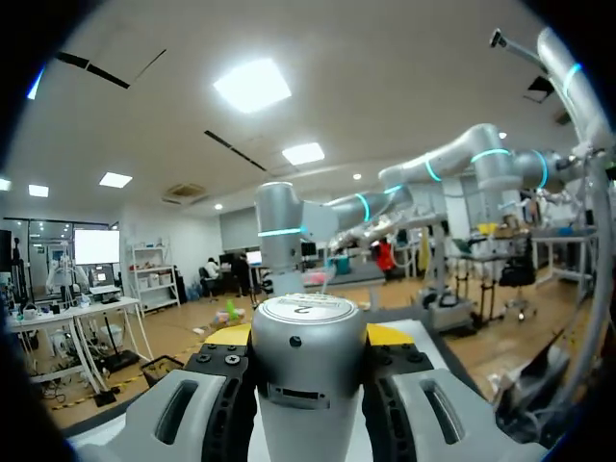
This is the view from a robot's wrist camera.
The camera depth at the surface at (152, 326) is 2.42 metres.
Comparing the surface at (483, 185) with the surface at (336, 79), the nearer to the camera is the surface at (483, 185).
A straight line from the surface at (228, 95) to the surface at (230, 210) would be 4.45 metres long.
